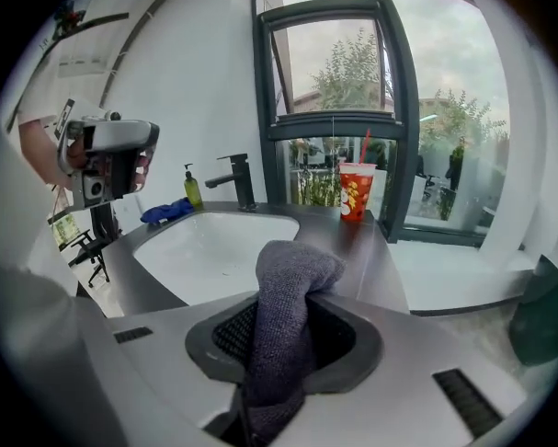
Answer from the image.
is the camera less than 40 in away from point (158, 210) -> yes
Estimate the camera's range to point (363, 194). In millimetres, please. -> roughly 284 mm
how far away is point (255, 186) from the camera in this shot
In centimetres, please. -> roughly 74 cm
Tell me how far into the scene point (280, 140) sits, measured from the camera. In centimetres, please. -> roughly 76 cm
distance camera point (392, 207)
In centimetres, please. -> roughly 68 cm
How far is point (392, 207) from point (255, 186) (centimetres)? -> roughly 81 cm
